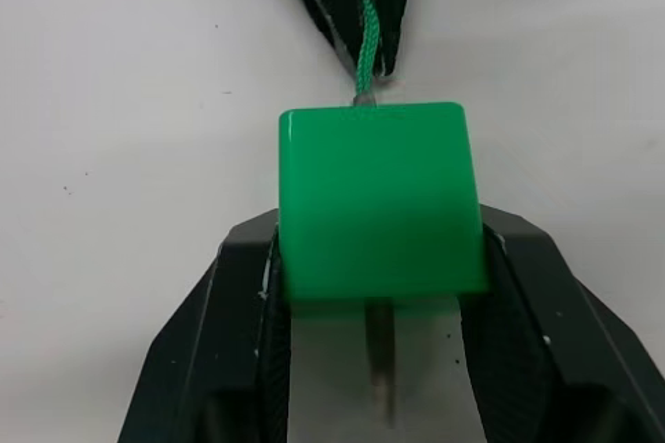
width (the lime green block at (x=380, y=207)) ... 2.8cm
